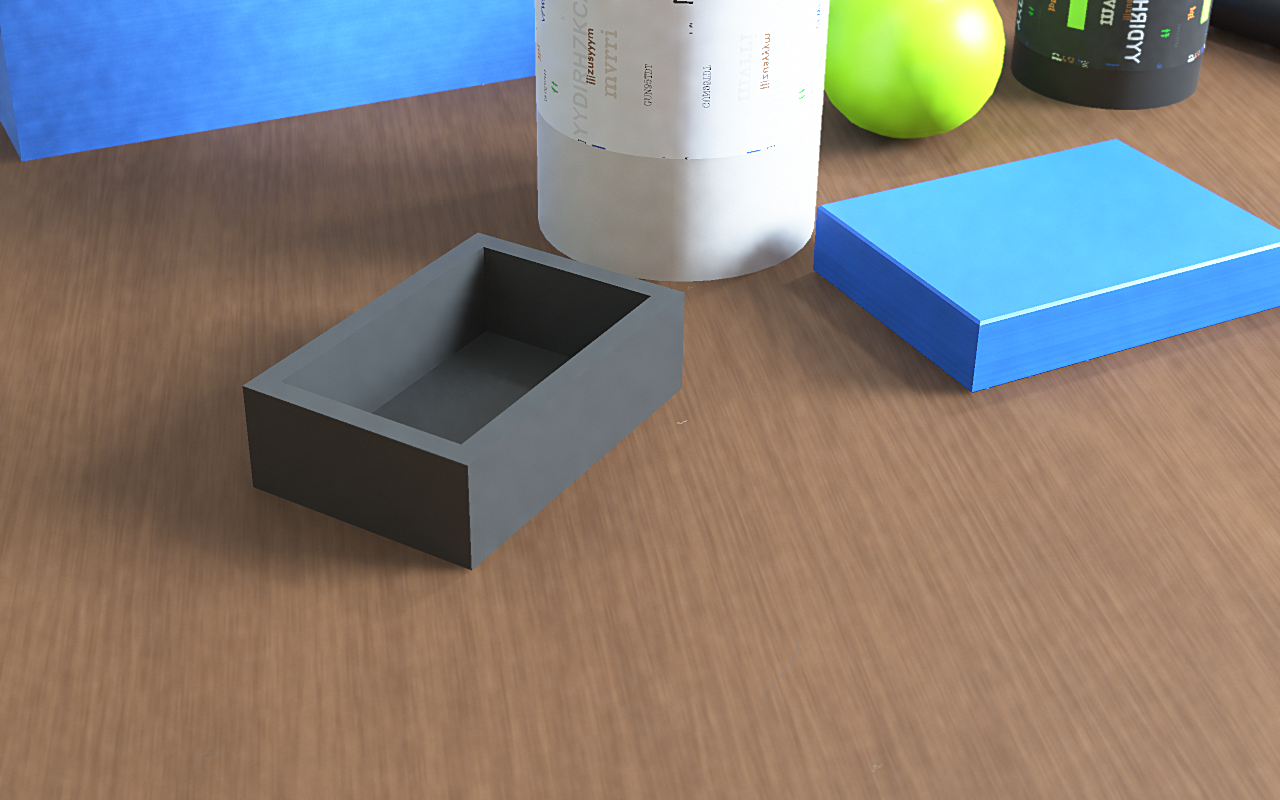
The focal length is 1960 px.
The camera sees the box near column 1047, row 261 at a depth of 55.5 cm.
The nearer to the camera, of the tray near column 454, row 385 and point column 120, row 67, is the tray near column 454, row 385.
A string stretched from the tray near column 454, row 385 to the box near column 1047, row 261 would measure 17.1 cm.
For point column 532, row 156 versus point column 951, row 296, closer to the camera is point column 951, row 296.
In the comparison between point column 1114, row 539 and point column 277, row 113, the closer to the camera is point column 1114, row 539.
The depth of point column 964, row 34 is 64.8 cm.
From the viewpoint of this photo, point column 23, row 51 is 64.0 cm away.
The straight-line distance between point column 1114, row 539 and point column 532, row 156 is 26.9 cm.
